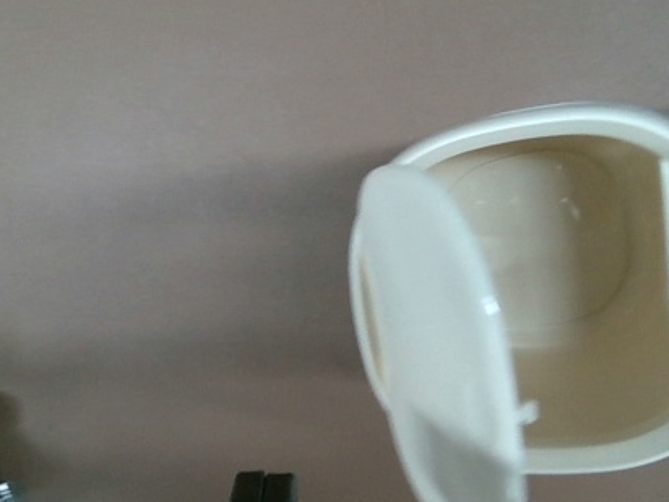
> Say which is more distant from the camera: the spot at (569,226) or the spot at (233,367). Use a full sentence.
Depth comparison of the spot at (569,226) and the spot at (233,367): the farther is the spot at (233,367).
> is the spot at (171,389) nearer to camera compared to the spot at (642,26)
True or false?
False
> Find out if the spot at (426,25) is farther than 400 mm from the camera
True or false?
False
